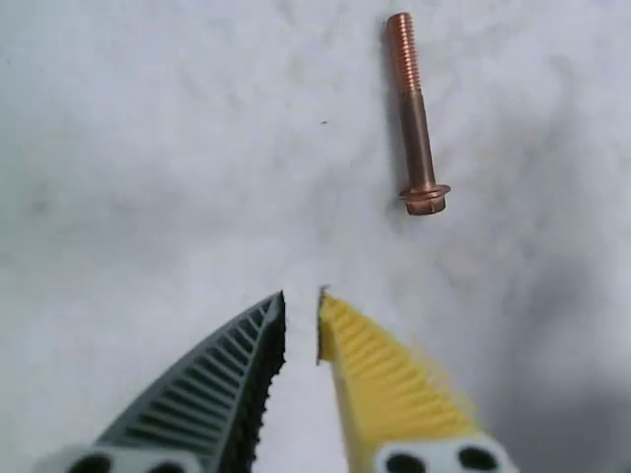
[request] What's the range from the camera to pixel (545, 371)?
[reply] About 210 mm
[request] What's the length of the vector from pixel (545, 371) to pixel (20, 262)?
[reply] About 245 mm
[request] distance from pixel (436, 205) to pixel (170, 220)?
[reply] About 112 mm
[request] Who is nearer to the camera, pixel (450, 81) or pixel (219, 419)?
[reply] Pixel (219, 419)
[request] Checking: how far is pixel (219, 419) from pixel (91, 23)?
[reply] About 162 mm
